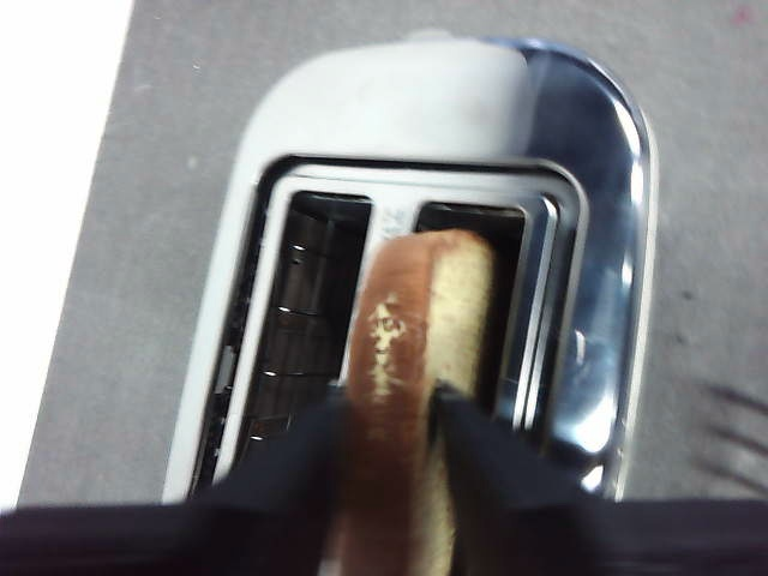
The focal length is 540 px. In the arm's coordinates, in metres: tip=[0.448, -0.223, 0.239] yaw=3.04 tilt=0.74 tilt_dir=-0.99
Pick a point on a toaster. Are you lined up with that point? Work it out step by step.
Toaster: pixel (510, 141)
Spot straight below the gripper: (581, 394)
Error right in the picture ≈ 0.022 m, ignoring height (the point only appears left of the landing spot because of the viewpoint)
Error up in the picture ≈ 0.078 m
Picture right, in the arm's axes = (cos(yaw), sin(yaw)) = (cos(3.04), sin(3.04)) = (-0.995, 0.101)
Picture up, in the arm's axes = (-sin(yaw), cos(yaw)) = (-0.101, -0.995)
Move = error right × picture right + error up × picture up = 0.022 × (-0.995, 0.101) + 0.078 × (-0.101, -0.995) = (-0.030, -0.075) m
New position = tip + move = (0.448, -0.223) + (-0.030, -0.075) = (0.418, -0.298) m
Distance to move = √((-0.030)² + (-0.075)²) = 0.081 m
Lined up (within 0.02 m)? 0.081 ≥ 0.02, so no
